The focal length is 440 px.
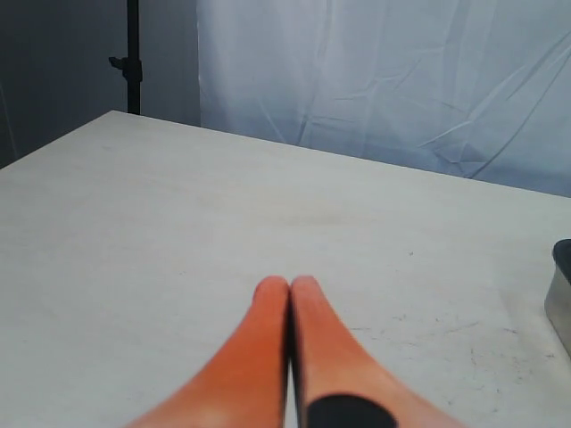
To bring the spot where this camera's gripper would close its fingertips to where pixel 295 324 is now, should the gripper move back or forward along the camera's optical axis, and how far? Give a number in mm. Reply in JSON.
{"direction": "back", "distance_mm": 25}

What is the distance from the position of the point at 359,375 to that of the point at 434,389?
29.6 cm

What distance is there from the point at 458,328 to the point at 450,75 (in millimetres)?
410

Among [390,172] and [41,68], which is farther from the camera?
[41,68]

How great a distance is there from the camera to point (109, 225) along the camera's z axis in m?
0.451

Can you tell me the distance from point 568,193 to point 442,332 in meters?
0.463

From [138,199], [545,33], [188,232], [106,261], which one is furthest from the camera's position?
[545,33]

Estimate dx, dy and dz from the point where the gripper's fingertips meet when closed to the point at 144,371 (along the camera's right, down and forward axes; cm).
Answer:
(-9.9, 9.2, 18.9)

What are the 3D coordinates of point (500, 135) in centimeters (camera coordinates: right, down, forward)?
(33.3, -8.9, 68.0)

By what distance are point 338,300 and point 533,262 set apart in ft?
0.808

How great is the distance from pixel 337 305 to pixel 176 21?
0.537m

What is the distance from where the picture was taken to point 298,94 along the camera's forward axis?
71.7 cm

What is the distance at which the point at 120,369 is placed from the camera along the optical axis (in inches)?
12.13

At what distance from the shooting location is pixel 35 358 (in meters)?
0.307

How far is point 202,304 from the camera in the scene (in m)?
0.370

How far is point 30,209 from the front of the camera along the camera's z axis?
1.506ft

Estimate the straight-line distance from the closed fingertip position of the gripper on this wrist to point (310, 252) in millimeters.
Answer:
333

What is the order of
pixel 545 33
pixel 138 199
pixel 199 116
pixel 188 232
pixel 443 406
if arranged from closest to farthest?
pixel 443 406 < pixel 188 232 < pixel 138 199 < pixel 545 33 < pixel 199 116

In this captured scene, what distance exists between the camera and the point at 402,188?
607 mm

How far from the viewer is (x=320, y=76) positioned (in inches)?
27.39

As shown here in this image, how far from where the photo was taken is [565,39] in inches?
23.75

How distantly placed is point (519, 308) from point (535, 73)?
376 millimetres

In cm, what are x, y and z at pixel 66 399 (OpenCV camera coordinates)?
(-13.9, 13.2, 28.4)

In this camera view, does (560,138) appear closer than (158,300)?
No

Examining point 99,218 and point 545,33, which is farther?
point 545,33

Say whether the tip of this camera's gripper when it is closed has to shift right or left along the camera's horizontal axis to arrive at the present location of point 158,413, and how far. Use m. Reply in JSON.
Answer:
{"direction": "left", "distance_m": 0.019}

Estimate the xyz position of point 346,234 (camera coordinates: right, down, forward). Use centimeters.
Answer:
(6.9, 4.5, 48.8)
